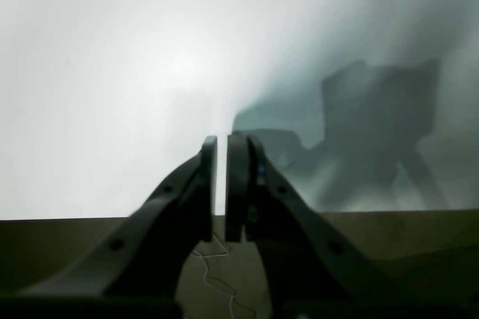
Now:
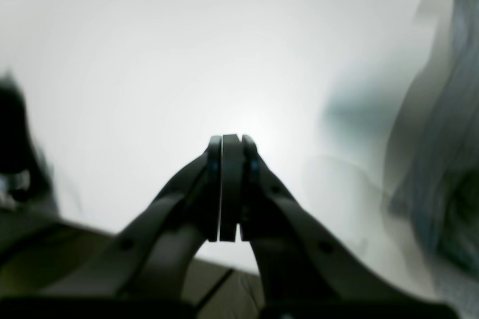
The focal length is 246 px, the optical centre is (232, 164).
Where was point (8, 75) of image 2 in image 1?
out of view
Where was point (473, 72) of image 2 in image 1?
out of view
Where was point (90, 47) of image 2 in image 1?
out of view
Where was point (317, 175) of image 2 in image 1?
[289, 11]
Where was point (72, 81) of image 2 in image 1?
out of view
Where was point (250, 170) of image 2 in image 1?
on the gripper
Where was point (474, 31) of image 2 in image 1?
out of view
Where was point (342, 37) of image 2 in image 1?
out of view
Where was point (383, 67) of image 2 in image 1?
out of view
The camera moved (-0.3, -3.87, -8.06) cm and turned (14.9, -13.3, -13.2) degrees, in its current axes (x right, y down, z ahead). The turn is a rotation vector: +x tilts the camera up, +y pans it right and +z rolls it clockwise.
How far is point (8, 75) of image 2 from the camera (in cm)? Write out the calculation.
In image 1: out of view, so can't triangulate
Depth: about 38.6 cm
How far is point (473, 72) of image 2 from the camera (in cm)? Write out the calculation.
In image 1: out of view, so can't triangulate
Depth: about 14.0 cm
